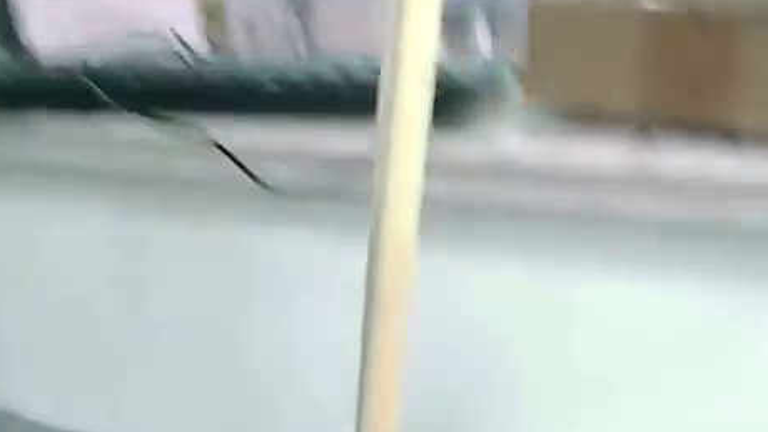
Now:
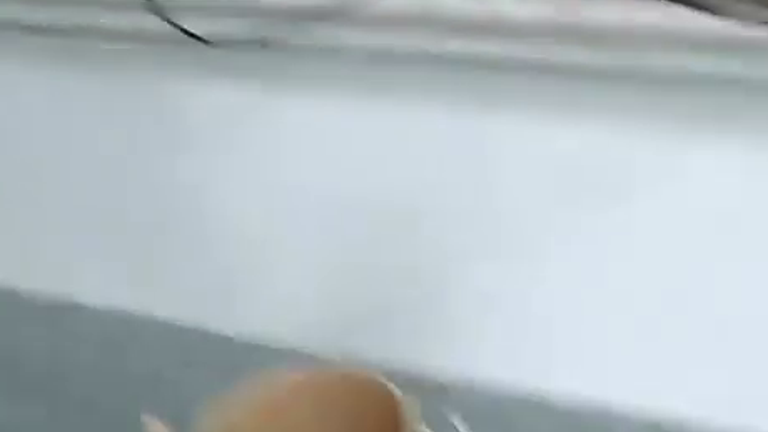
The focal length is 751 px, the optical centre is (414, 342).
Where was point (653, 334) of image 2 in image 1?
out of view
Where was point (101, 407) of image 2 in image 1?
out of view
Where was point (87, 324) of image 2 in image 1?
out of view
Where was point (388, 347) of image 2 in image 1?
out of view
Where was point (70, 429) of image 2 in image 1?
out of view
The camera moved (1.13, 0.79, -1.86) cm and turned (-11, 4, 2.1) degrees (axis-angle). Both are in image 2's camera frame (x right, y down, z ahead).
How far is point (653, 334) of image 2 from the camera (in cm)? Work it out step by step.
Match in image 1: out of view, so can't triangulate
Depth by eye ≈ 44.3 cm
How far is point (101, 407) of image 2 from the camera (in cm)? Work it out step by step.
Match in image 1: out of view, so can't triangulate
Depth by eye ≈ 50.9 cm
